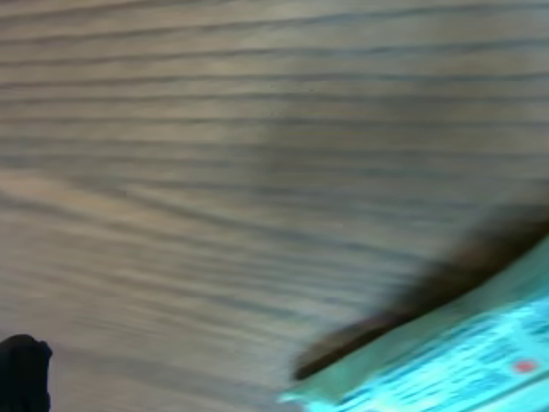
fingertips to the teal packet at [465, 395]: 7.6 cm
